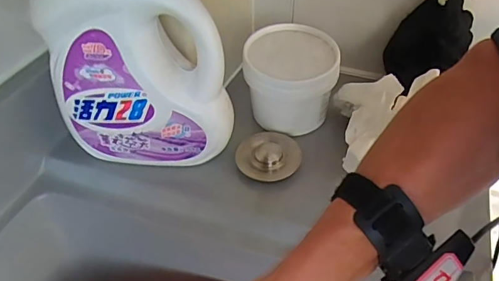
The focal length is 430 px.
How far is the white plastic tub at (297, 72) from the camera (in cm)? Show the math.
Edge pixels: (291, 23), (291, 136)
Real size ≈ 15.8 cm
Size in pixels = 136 − 23 = 113 px
Depth = focal length × real size ÷ size in pixels = 430 × 15.8 ÷ 113 = 60.1 cm
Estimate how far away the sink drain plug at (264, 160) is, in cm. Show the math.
Edge pixels: (234, 157), (302, 157)
Real size ≈ 8.8 cm
Size in pixels = 302 − 234 = 68 px
Depth = focal length × real size ÷ size in pixels = 430 × 8.8 ÷ 68 = 55.6 cm
